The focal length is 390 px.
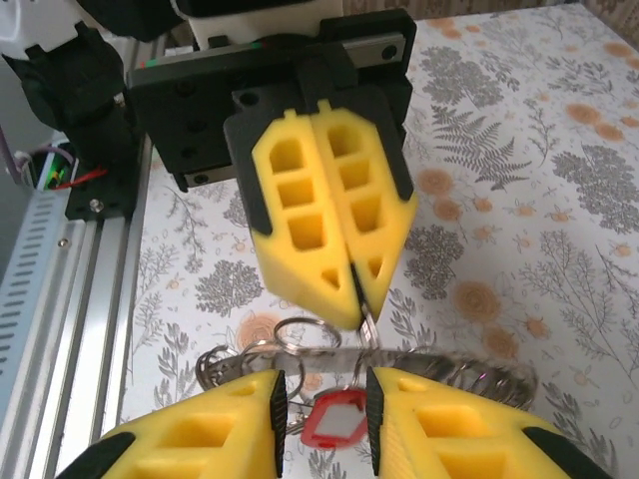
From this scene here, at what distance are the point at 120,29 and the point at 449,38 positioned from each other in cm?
54.8

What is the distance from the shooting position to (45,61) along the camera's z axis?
33.5cm

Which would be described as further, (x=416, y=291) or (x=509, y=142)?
(x=509, y=142)

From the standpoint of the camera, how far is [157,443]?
6.2cm

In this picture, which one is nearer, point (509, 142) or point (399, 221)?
point (399, 221)

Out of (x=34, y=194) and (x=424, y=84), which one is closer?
(x=34, y=194)

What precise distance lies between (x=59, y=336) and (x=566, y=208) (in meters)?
0.512

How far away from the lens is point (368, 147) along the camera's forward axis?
0.387 ft

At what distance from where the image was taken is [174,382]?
12.46 inches

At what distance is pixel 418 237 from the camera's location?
0.393m

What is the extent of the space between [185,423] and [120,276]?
14.06 inches

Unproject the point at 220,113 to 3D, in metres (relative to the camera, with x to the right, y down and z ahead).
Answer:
(-0.035, -0.043, 0.133)

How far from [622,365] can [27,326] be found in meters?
0.513

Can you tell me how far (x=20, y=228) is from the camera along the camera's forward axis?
413 mm

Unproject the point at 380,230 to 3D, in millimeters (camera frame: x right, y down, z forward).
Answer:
(17, -3, 113)

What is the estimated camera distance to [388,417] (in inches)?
2.87

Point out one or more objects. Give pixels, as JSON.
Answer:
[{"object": "keyring", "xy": [337, 419]}]

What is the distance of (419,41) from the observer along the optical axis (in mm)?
607
